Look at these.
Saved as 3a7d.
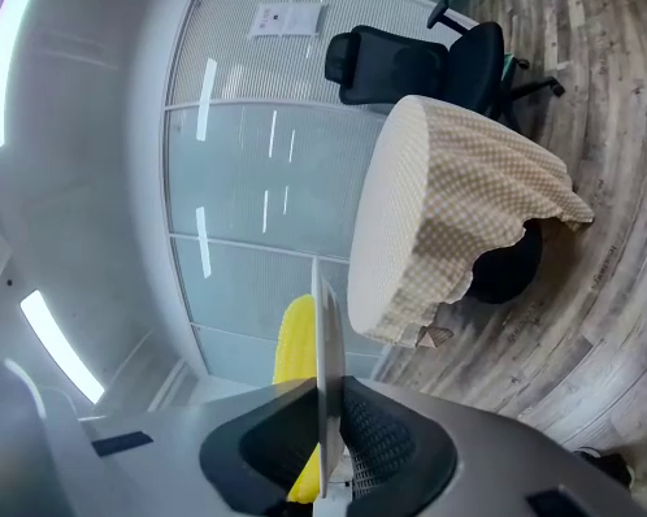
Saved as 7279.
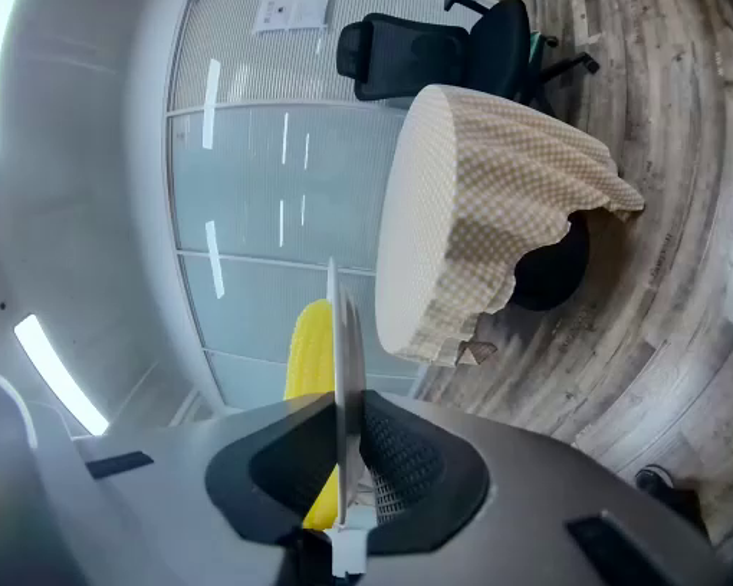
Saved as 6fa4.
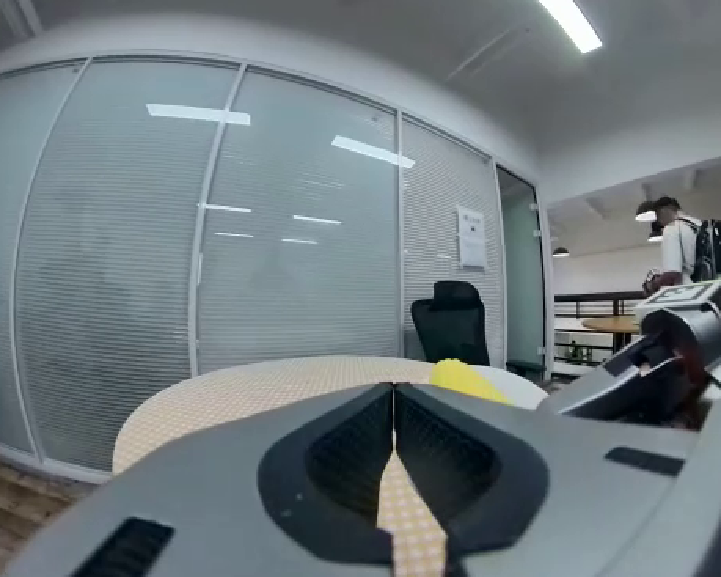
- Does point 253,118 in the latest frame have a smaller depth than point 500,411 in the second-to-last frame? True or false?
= False
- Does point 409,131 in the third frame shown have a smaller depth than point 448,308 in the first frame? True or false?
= False
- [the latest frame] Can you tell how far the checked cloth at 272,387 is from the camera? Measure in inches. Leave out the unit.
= 26.9
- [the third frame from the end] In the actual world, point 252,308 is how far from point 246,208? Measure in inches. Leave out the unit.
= 36.4
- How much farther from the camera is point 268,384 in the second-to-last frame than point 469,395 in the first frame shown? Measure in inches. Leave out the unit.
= 58.1
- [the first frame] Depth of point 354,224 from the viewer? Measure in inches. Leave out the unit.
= 56.1
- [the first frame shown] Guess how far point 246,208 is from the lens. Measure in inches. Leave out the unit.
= 55.6
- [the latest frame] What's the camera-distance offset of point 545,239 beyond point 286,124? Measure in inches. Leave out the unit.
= 40.7
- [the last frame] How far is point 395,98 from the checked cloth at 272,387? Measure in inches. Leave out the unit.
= 72.8
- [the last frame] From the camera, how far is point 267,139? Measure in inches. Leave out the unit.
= 42.1
